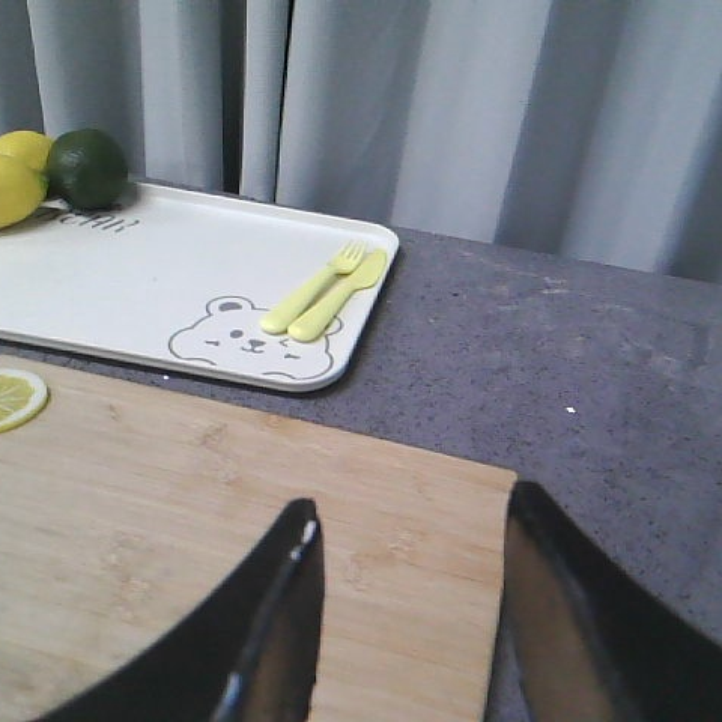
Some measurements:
Measured sideways from the fingers, the position of the cutting board at pixel <84, 525> is 15.8 cm left.
The side-to-side move that centers the gripper on the bear drawing at pixel <224, 339> is 13.3 cm left.
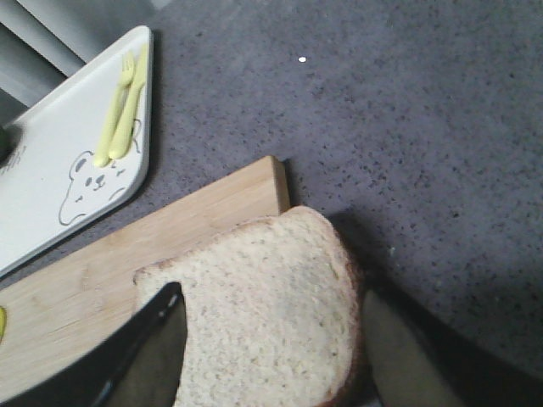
Measured sideways from the fingers, the position of the cutting board at pixel <66, 307> is 15.7 cm left.
The side-to-side move that centers the gripper on the thick white bread slice at pixel <270, 290> is 0.3 cm left.
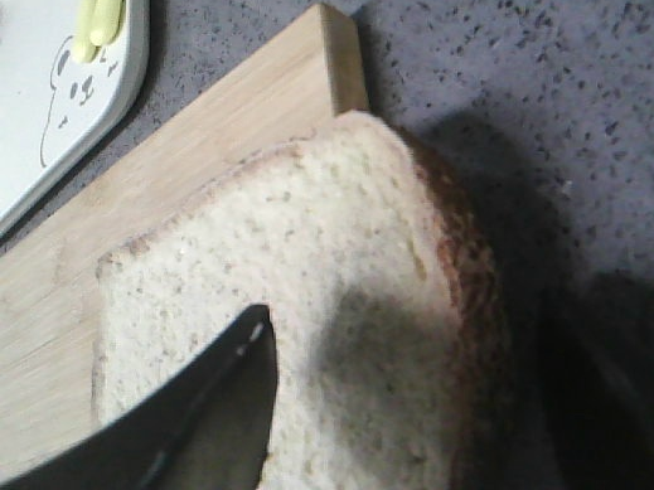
Measured sideways from the fingers, the position of the bread at pixel <343, 228> is 1.6 cm left.
The side-to-side move that centers the gripper on the cutting board at pixel <304, 77> is 3.3 cm left.
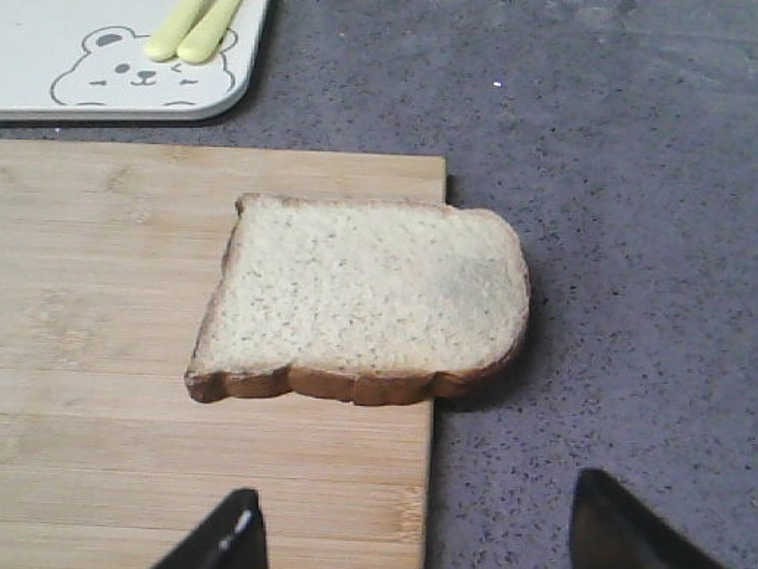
Measured sideways from the fingers, the position of the bear drawing at pixel <115, 74> is 19.5 cm left.
The side-to-side move that centers the gripper on the cutting board at pixel <85, 462> is 13.1 cm left.
